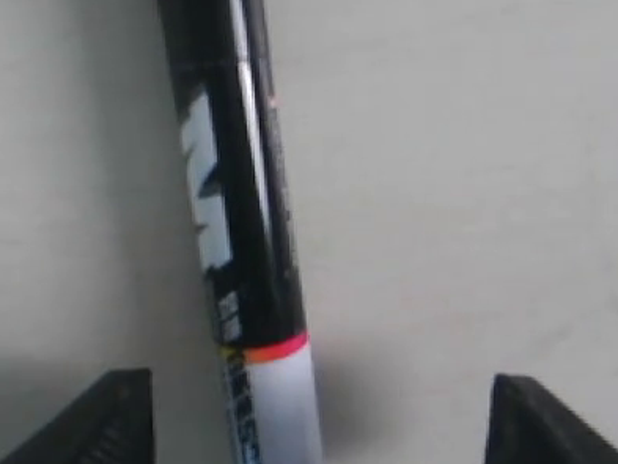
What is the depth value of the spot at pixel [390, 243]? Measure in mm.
128mm

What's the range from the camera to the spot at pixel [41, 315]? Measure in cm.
12.9cm

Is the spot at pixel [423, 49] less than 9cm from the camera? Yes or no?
No

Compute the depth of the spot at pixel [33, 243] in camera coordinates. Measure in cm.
12.6cm

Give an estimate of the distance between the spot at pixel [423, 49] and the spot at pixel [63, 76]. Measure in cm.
5.6cm

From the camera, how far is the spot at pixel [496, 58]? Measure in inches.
4.8in

